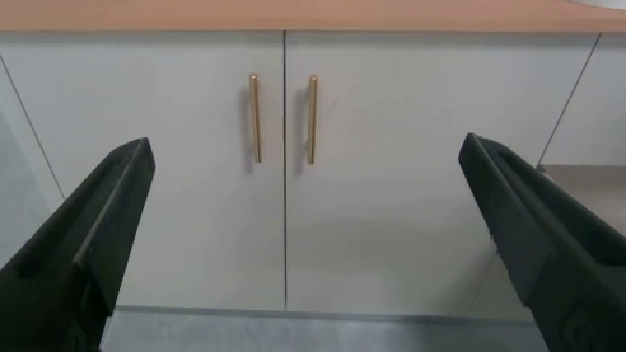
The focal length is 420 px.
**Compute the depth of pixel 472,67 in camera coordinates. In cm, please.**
58.8 centimeters or so.

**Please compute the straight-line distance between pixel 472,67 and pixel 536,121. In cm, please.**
Roughly 14.8 centimeters in a straight line.

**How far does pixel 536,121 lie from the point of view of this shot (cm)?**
About 65.1 centimeters.

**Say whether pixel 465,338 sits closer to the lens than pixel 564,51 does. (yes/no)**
No.

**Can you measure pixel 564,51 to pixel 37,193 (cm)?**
roughly 87.5 centimeters

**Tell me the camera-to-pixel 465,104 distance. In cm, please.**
62.7 centimeters, roughly.

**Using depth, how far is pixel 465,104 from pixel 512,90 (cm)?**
I get 6.5 centimeters.

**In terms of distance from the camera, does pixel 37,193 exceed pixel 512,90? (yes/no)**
Yes.

